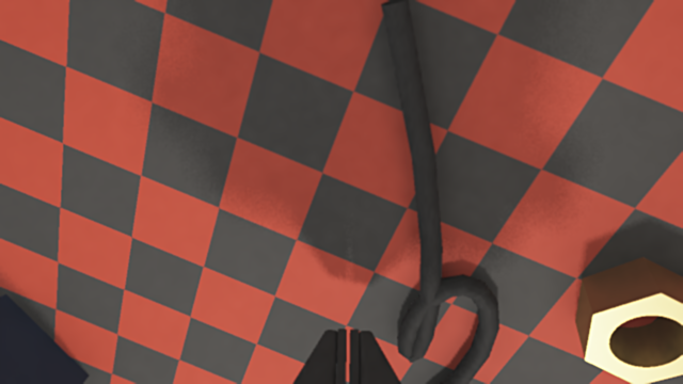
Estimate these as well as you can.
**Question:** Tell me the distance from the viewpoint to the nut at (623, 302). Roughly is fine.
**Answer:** roughly 12 cm

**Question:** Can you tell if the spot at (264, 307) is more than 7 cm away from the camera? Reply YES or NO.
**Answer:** YES

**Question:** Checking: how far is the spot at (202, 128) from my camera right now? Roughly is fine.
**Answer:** roughly 13 cm

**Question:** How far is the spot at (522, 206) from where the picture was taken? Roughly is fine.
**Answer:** roughly 12 cm

